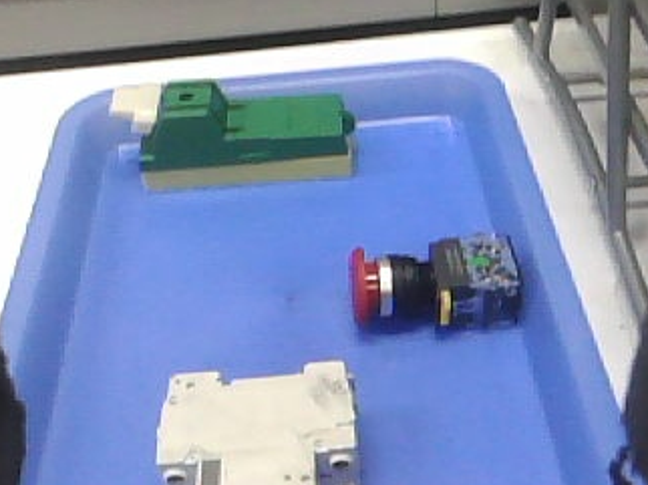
<question>Could you estimate how far point 594,403 is from the camera, in inches? Just the number.</question>
<answer>15.6</answer>
<question>If I'm looking through this camera, how far away is the button at 437,288, in inches? Just the number.</question>
<answer>17.8</answer>
<question>Camera distance of the blue tray at 93,246, in inches? Just the number.</question>
<answer>20.8</answer>
<question>Compute the depth of the green block at 248,141 in camera coordinates. Give it in inches. Just the number.</question>
<answer>21.1</answer>
